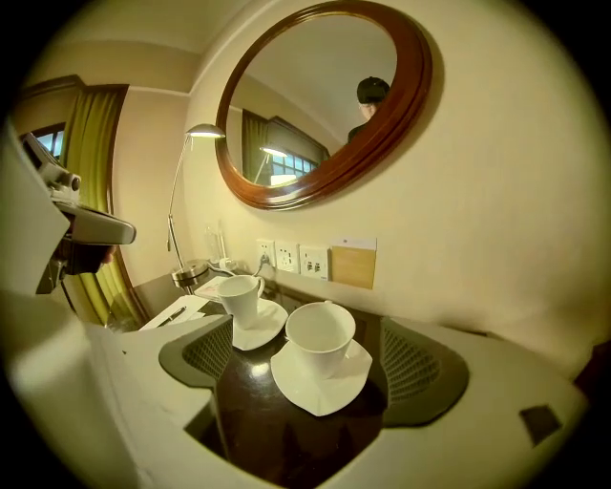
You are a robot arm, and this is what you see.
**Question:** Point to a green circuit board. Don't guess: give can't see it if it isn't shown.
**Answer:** can't see it

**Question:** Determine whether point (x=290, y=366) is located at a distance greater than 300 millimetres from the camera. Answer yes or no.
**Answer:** no

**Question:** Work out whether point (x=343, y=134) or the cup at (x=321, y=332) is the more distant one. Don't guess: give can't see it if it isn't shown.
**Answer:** point (x=343, y=134)

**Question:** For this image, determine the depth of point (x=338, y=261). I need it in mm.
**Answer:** 335 millimetres

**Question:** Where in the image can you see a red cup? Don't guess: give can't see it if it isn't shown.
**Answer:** can't see it

